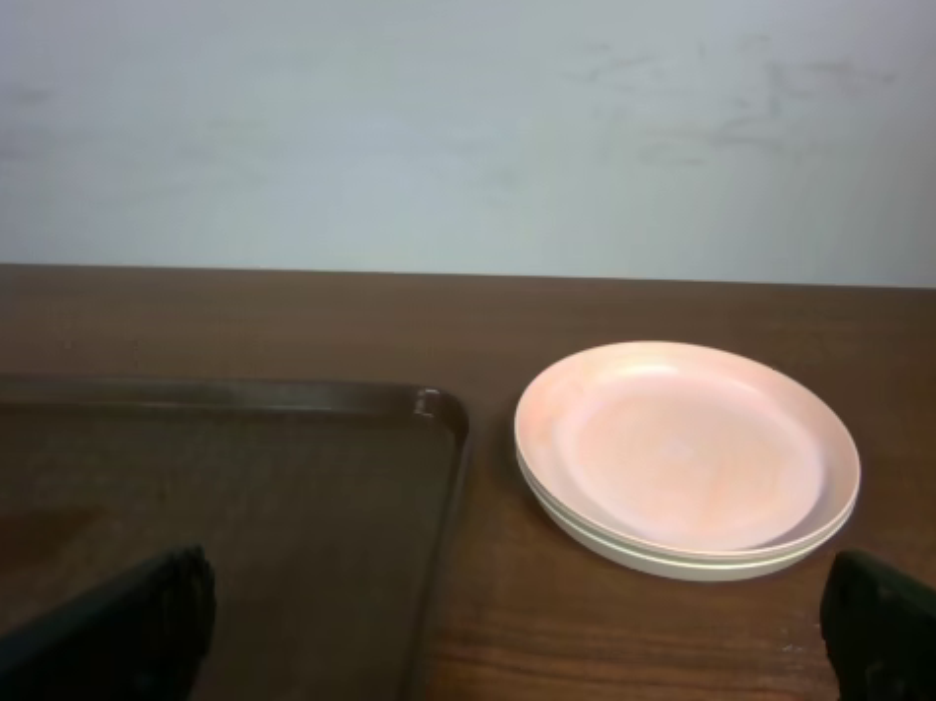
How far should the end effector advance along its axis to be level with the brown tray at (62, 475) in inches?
9.3 inches.

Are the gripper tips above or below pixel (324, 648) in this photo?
Above.

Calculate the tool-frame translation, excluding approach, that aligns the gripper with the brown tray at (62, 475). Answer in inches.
Left 10.6 inches, then down 6.1 inches.

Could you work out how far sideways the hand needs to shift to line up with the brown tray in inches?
Left 10.6 inches.

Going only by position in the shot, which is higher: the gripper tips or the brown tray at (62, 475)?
The brown tray at (62, 475).

